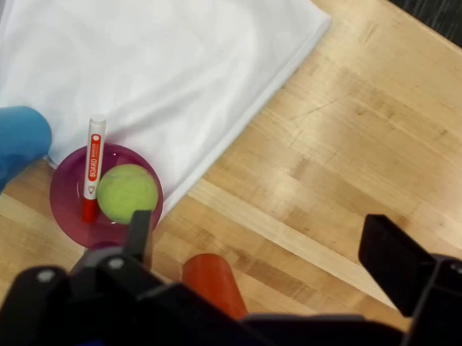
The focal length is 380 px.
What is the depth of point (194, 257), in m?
0.460
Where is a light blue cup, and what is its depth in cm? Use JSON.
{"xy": [17, 136], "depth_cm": 34.2}
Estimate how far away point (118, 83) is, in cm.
41.8
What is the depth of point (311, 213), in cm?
45.6
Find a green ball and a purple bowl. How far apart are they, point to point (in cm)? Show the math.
Green ball: at (127, 190), depth ≈ 37.7 cm
Purple bowl: at (66, 209), depth ≈ 41.5 cm
Difference across the image ≈ 7.5 cm
Depth difference = 41.5 − 37.7 = 3.8 cm
Total distance = √(difference across the image² + depth difference²) = √(7.5² + 3.8²) = 8.4 cm
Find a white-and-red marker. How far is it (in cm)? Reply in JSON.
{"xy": [94, 160], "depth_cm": 37.8}
